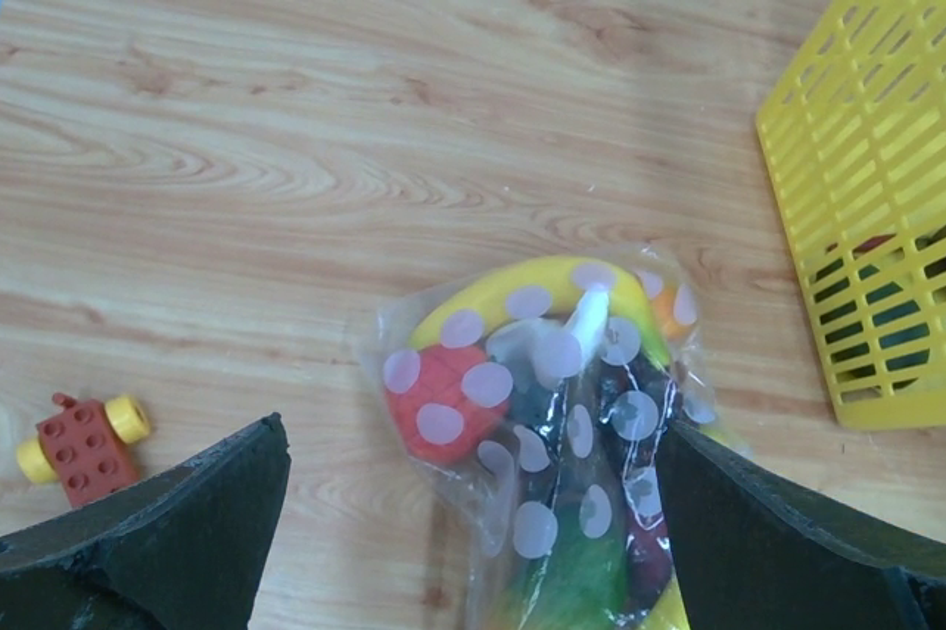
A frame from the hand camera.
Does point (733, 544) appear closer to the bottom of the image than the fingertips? Yes.
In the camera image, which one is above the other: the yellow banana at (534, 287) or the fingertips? The yellow banana at (534, 287) appears above the fingertips in the camera image.
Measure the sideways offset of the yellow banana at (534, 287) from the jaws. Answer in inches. To be in line with the yellow banana at (534, 287), the fingertips should slide 1.2 inches right.
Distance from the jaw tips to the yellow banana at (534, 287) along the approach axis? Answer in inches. In the pointing direction, the distance still to close between the jaws and the yellow banana at (534, 287) is 6.7 inches.
